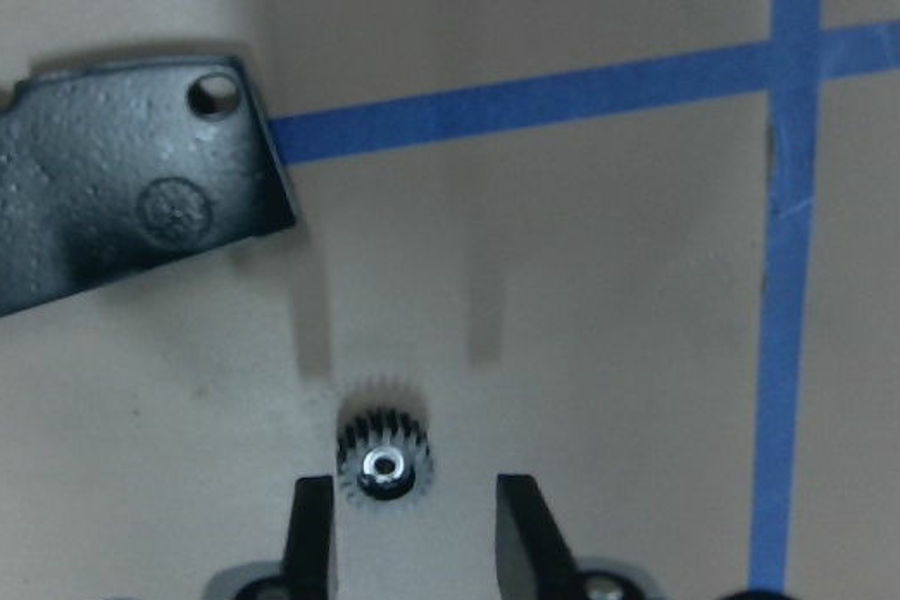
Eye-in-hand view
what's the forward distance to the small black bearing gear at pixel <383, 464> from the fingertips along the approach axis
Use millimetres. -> Approx. 26 millimetres.
